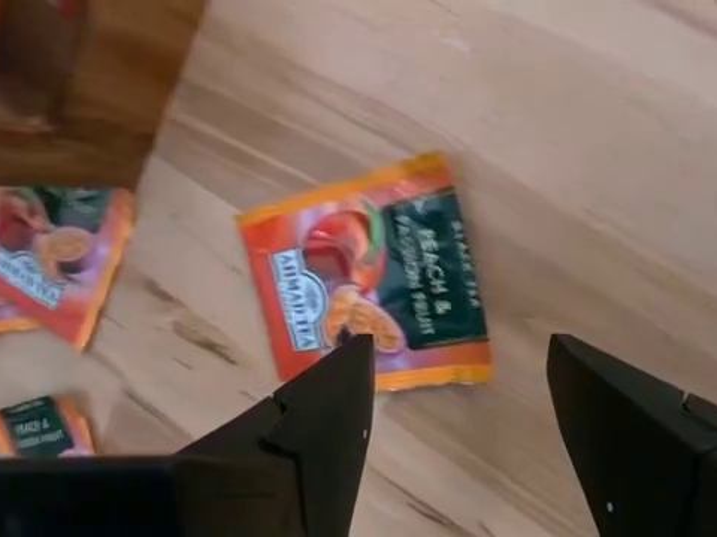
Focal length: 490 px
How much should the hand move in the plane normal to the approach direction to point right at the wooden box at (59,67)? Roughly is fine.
It's 11 centimeters left and 6 centimeters up.
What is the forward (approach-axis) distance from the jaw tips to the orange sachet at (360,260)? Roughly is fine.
4 centimeters.
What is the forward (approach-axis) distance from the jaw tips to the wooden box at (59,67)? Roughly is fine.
5 centimeters.
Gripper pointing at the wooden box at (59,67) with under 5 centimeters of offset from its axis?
no
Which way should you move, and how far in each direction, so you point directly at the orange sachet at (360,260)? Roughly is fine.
Move 3 centimeters left and 1 centimeter up.
